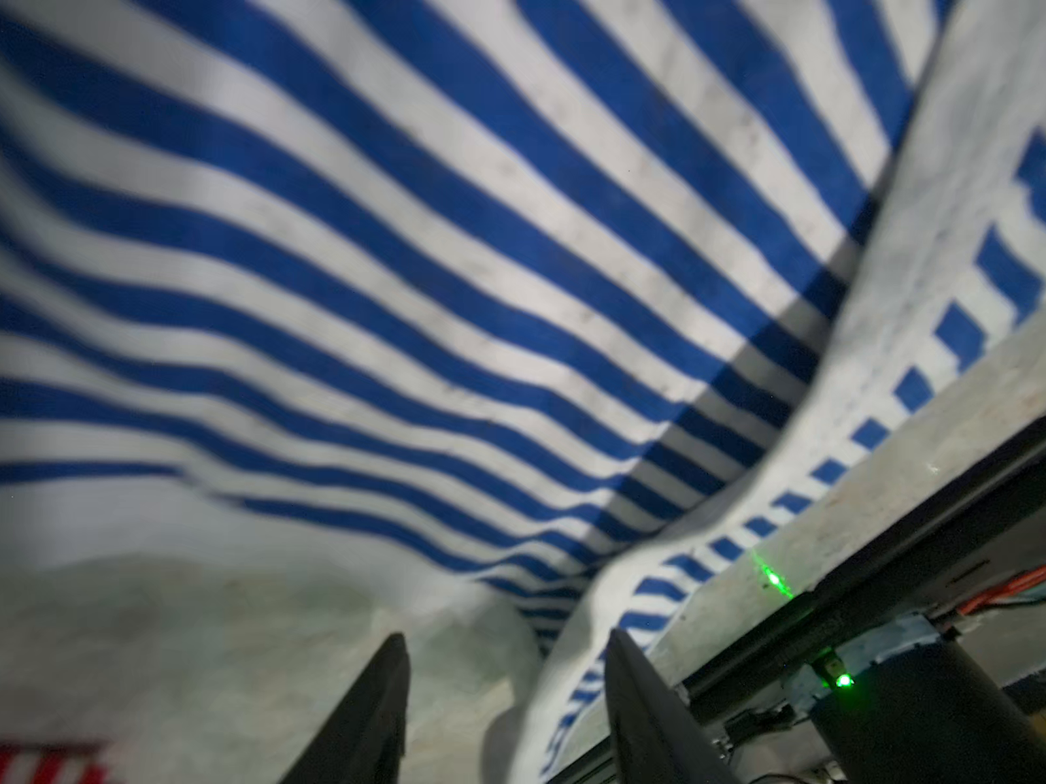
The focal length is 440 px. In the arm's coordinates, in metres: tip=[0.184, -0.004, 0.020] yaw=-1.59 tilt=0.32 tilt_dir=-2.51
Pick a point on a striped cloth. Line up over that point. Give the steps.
Striped cloth: at (422, 273)
Going straight down, the gripper lands at: (489, 572)
Error right in the picture ≈ -0.007 m
Error up in the picture ≈ 0.073 m
Picture right, in the arm's axes = (cos(yaw), sin(yaw)) = (cos(-1.59), sin(-1.59)) = (-0.019, -1.000)
Picture up, in the arm's axes = (-sin(yaw), cos(yaw)) = (1.000, -0.019)
Move = error right * picture right + error up * picture up = -0.007 * (-0.019, -1.000) + 0.073 * (1.000, -0.019) = (0.073, 0.006) m
Target = tip + move = (0.184, -0.004) + (0.073, 0.006) = (0.257, 0.002) m
Distance to move = sqrt(0.073^2 + 0.006^2) = 0.073 m
Already lined up (within 0.02 m)? 0.073 >= 0.02, so no
